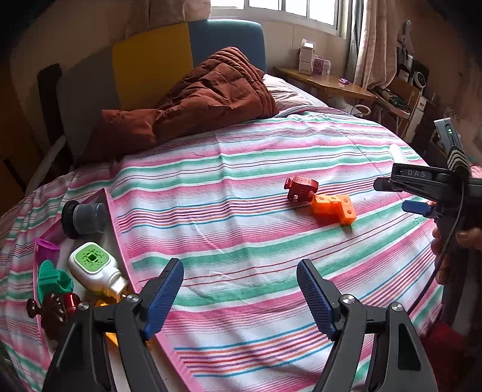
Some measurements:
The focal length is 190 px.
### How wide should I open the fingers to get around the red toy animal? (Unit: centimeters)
4.7 centimeters

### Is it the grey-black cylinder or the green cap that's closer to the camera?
The green cap

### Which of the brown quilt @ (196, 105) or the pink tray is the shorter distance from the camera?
The pink tray

